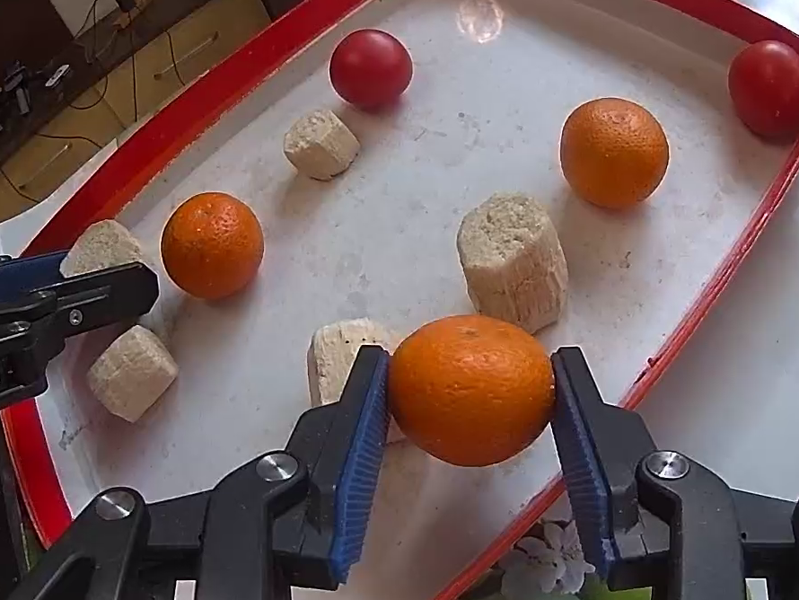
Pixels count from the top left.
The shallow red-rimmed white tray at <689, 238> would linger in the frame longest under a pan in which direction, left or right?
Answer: Right
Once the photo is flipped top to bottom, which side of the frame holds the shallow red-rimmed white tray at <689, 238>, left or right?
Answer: Right
